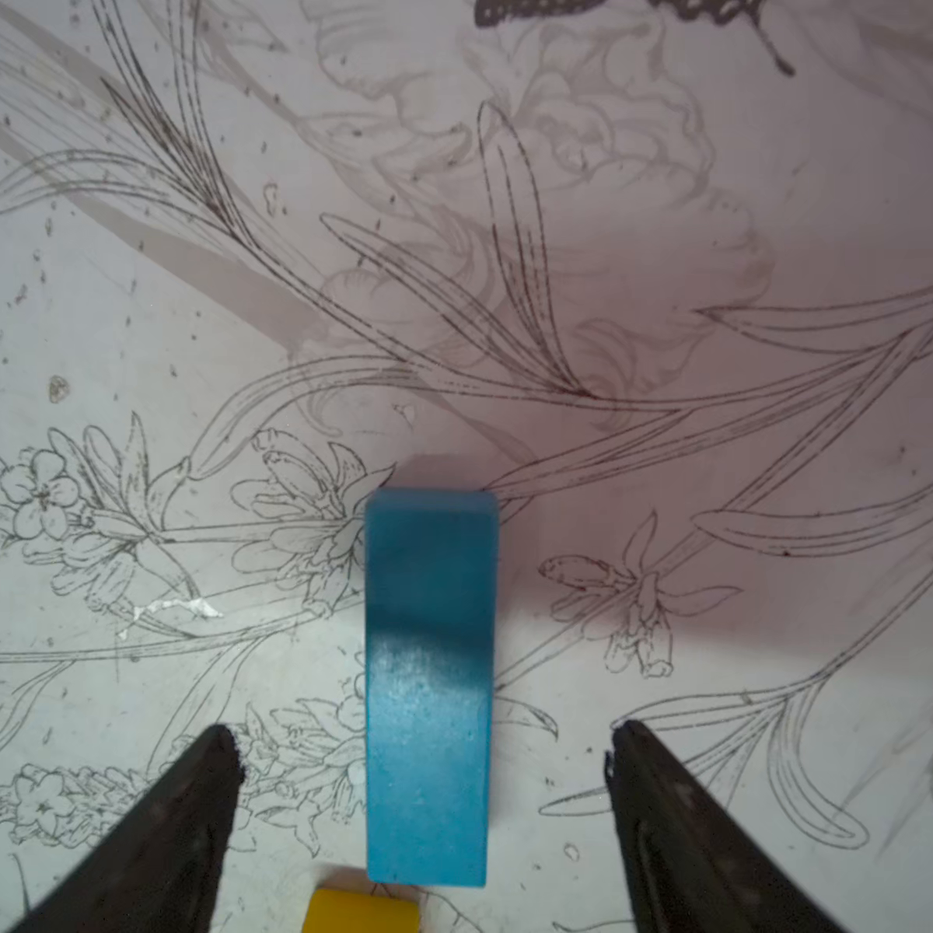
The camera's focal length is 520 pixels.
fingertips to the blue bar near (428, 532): 0.040 m
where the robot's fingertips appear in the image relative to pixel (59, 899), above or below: above
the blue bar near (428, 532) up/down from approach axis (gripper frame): up 0.024 m
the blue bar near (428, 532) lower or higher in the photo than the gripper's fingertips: higher
